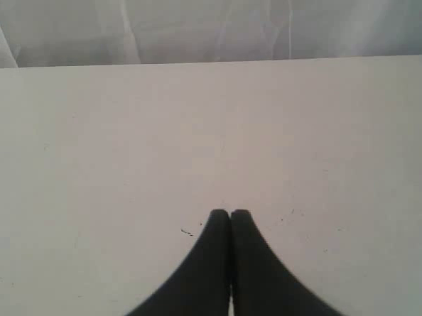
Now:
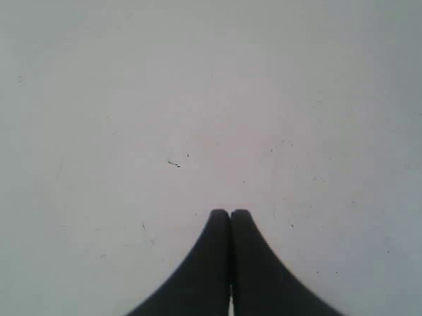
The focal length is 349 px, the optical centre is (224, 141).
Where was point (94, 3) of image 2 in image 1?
[116, 74]
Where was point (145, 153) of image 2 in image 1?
[160, 220]
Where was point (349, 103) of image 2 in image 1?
[356, 172]
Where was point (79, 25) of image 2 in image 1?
[101, 95]
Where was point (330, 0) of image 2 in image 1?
[333, 72]
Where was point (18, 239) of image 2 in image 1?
[35, 309]
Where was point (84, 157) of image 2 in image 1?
[101, 224]
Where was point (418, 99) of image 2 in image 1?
out of view
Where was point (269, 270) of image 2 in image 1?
on the gripper
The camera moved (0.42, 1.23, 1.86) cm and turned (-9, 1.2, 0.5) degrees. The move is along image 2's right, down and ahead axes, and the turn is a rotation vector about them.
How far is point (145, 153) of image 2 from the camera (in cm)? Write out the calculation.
Match in image 1: (160, 220)
Lens distortion: small
With the camera's turn undone = (160, 220) rotated by (9, -1.2, -0.5) degrees = (154, 165)
Disparity in y = 165 - 153 = 12 px
Pixels from centre = 165 - 141 = 24 px
Depth = (focal length × move down - pixels from centre × move ahead) / disparity = (349 × 1.23 - 24 × 1.86) / 12 = (429.27 - 44.64) / 12 = 384.63 / 12 = 32.1 cm
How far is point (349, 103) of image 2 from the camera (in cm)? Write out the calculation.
Match in image 1: (356, 172)
Lens distortion: small
With the camera's turn undone = (356, 172) rotated by (9, -1.2, -0.5) degrees = (348, 116)
Disparity in y = 116 - 103 = 13 px
Pixels from centre = 116 - 141 = -25 px
Depth = (focal length × move down - pixels from centre × move ahead) / disparity = (349 × 1.23 - (-25) × 1.86) / 13 = (429.27 - (-46.5)) / 13 = 475.77 / 13 = 36.6 cm
